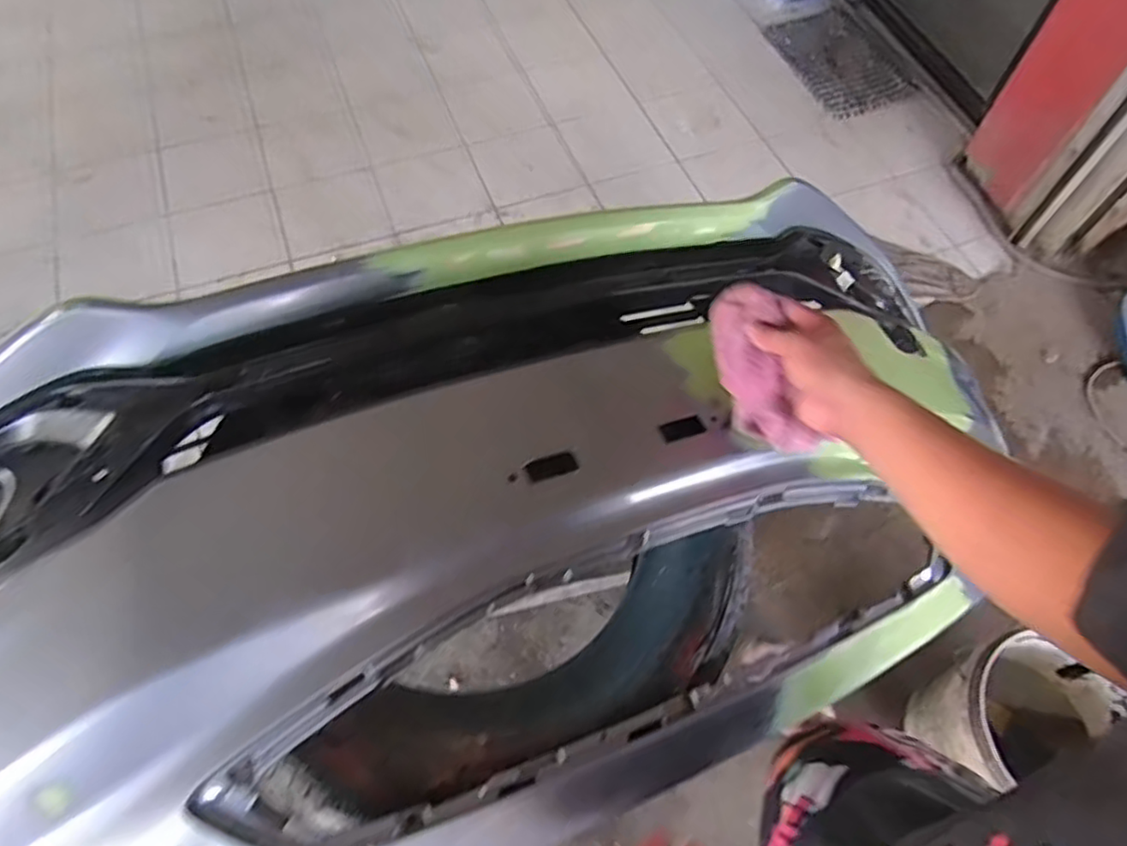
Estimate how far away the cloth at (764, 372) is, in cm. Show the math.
Endpoints: (744, 284), (782, 451)
Physical span ≈ 15.9 cm
Span in pixels = √((782 - 744)² + (451 - 284)²) = 171 px
Focal length ≈ 670 px
Distance from the camera = focal length × physical span / span in pixels = 670 × 15.9 / 171 = 62.3 cm
